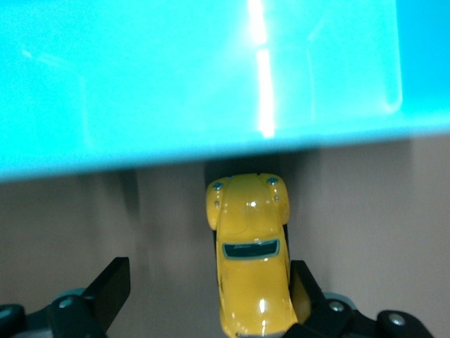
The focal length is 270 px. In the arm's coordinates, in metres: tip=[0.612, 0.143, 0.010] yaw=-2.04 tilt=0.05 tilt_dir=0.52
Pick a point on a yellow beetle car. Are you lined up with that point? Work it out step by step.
Yellow beetle car: pixel (247, 205)
Spot straight below the gripper: (212, 266)
Offset right in the picture ≈ 0.023 m
Offset up in the picture ≈ 0.043 m
Picture right, in the arm's axes = (cos(yaw), sin(yaw)) = (cos(-2.04), sin(-2.04)) = (-0.452, -0.892)
Picture up, in the arm's axes = (-sin(yaw), cos(yaw)) = (0.892, -0.452)
Move = offset right × picture right + offset up × picture up = 0.023 × (-0.452, -0.892) + 0.043 × (0.892, -0.452) = (0.028, -0.040) m
Goal = tip + move = (0.612, 0.143) + (0.028, -0.040) = (0.640, 0.103) m
Distance to move = √(0.028² + (-0.040)²) = 0.049 m
Lined up (within 0.02 m)? 0.049 ≥ 0.02, so no
